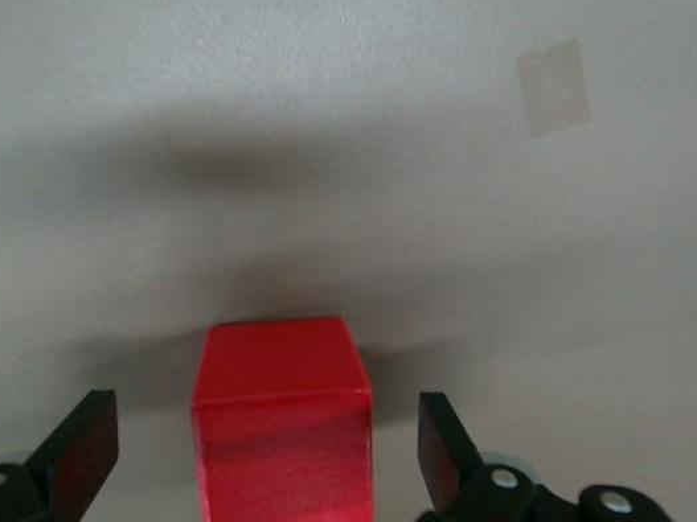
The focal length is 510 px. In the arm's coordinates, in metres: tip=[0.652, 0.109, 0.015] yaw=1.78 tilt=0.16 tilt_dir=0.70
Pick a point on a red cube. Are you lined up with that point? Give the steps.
Red cube: at (281, 415)
Spot straight below the gripper: (269, 404)
Gap right in the picture ≈ 0.004 m
Gap up in the picture ≈ 0.013 m (as if seen from straight overhead; perspective puts the point's pixel below the landing spot)
Picture right, in the arm's axes = (cos(yaw), sin(yaw)) = (cos(1.78), sin(1.78)) = (-0.208, 0.978)
Picture up, in the arm's axes = (-sin(yaw), cos(yaw)) = (-0.978, -0.208)
Move = gap right · picture right + gap up · picture up = 0.004 · (-0.208, 0.978) + 0.013 · (-0.978, -0.208) = (-0.014, 0.001) m
Goal = tip + move = (0.652, 0.109) + (-0.014, 0.001) = (0.638, 0.110) m
Distance to move = √((-0.014)² + 0.001²) = 0.014 m
Lined up (within 0.02 m)? 0.014 < 0.02, so yes
